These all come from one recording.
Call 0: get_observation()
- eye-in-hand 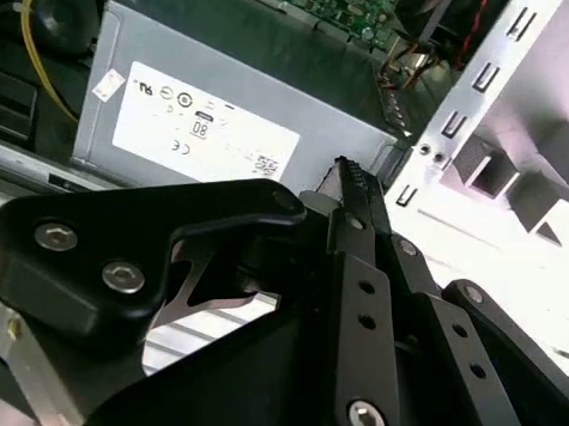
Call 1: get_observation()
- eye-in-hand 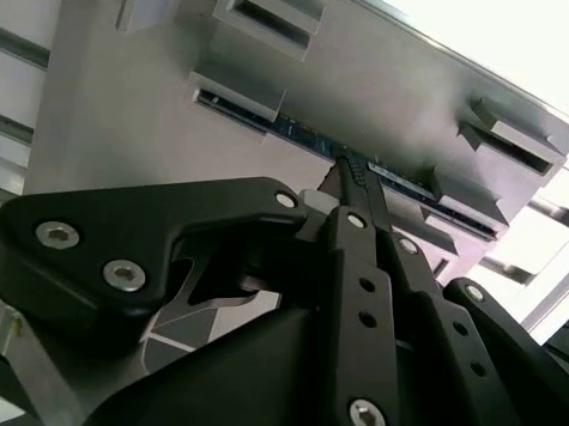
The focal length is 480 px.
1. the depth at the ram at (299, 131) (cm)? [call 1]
approx. 19.9 centimeters
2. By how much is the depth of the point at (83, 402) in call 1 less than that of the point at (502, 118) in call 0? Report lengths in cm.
28.5 centimeters
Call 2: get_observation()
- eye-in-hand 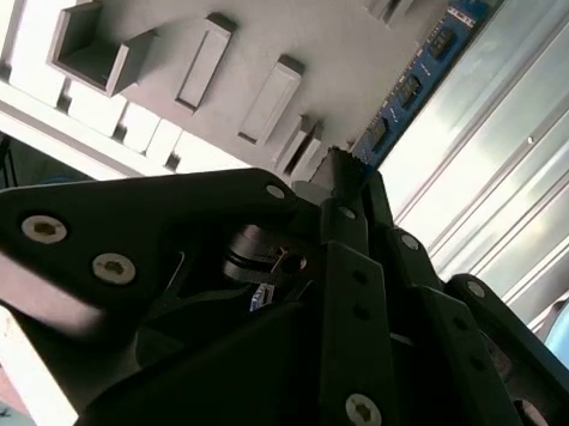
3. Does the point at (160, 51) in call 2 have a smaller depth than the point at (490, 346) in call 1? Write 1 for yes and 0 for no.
0
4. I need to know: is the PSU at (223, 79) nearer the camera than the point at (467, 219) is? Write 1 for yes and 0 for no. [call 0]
1
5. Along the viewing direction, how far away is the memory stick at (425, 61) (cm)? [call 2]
approx. 14.8 centimeters
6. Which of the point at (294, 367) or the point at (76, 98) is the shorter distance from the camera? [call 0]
the point at (294, 367)
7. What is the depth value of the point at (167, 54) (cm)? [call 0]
approx. 20.3 centimeters
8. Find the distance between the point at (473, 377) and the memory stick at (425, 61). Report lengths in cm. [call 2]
approx. 10.3 centimeters
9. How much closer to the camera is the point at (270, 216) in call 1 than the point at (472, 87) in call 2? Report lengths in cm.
17.9 centimeters
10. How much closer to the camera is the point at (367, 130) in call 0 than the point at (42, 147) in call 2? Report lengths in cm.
13.2 centimeters
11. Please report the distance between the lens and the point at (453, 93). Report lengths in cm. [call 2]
approx. 29.3 centimeters
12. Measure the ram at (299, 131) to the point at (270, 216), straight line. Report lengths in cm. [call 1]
approx. 9.5 centimeters
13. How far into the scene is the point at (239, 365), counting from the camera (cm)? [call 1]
approx. 7.4 centimeters
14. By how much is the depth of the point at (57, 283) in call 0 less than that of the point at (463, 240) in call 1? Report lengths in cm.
15.4 centimeters
